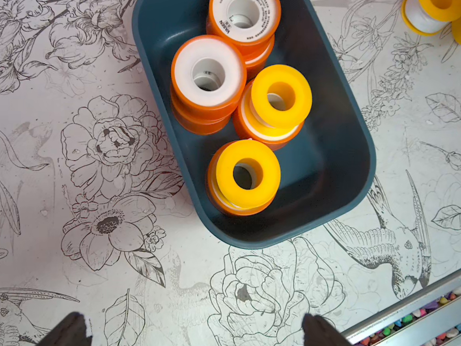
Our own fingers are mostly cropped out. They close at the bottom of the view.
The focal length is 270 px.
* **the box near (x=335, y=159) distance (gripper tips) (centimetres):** 23.4
